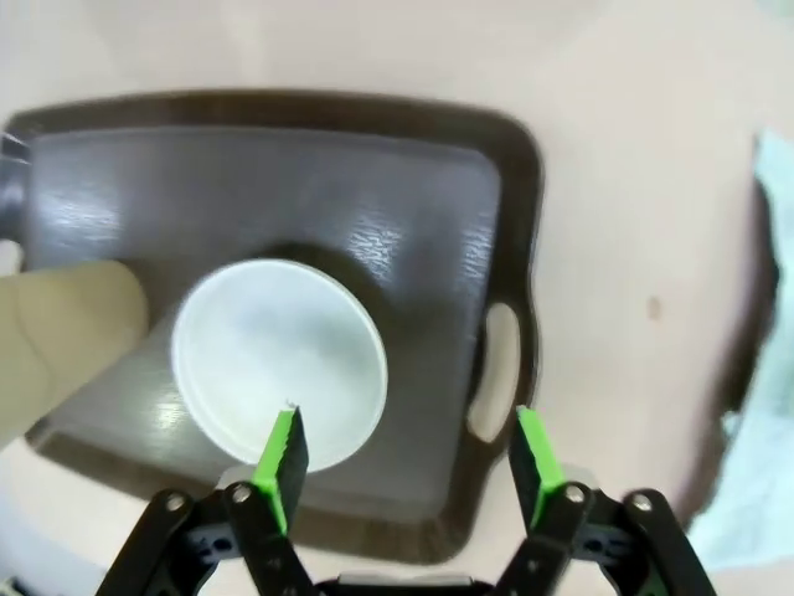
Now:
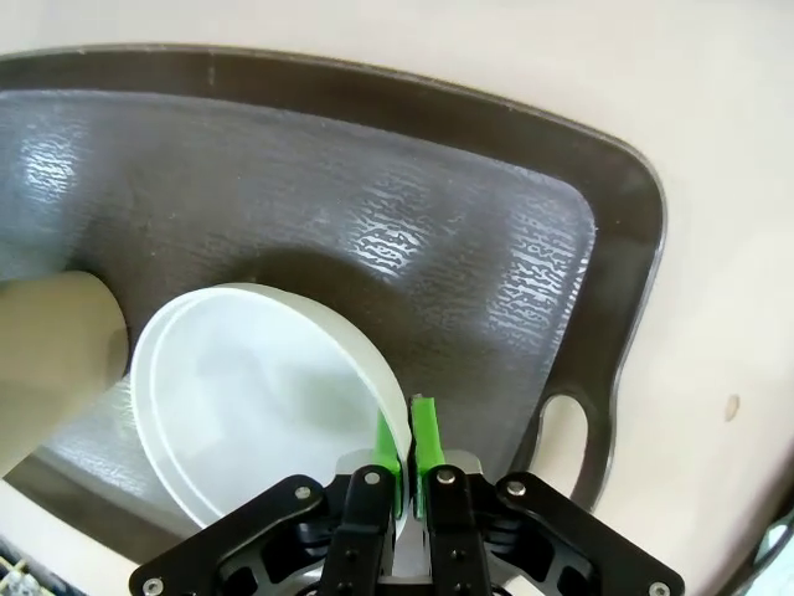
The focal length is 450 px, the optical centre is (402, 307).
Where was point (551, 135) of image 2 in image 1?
[451, 117]
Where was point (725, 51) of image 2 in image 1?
[590, 31]
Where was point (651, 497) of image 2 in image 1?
[601, 393]
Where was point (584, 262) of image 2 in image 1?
[496, 204]
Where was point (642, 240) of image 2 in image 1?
[528, 175]
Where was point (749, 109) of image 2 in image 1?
[617, 71]
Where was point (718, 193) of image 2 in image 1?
[598, 138]
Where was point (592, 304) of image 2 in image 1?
[506, 232]
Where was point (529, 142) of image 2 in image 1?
[438, 124]
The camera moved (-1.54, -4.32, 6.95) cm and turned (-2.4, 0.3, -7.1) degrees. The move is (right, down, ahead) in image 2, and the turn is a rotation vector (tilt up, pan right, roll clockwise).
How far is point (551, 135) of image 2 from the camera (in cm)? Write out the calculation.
Same point in image 1: (451, 117)
Lens distortion: too large to triangulate
Estimated depth ≈ 14.3 cm
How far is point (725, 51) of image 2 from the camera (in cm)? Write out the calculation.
Same point in image 1: (590, 31)
Lens distortion: too large to triangulate
Estimated depth ≈ 14.4 cm
